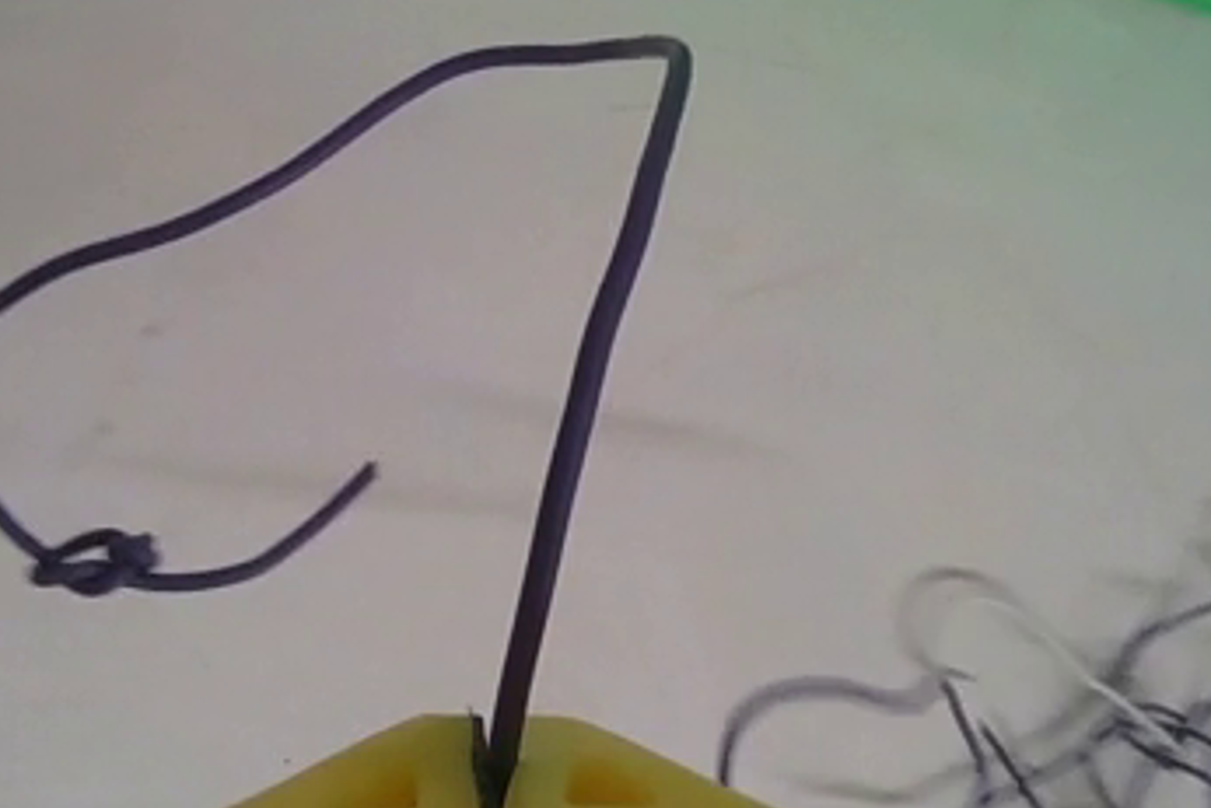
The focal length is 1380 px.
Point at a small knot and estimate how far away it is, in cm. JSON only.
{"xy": [103, 561], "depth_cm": 20.3}
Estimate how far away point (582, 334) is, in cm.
25.1
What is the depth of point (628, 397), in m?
0.256
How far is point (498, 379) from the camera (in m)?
0.241
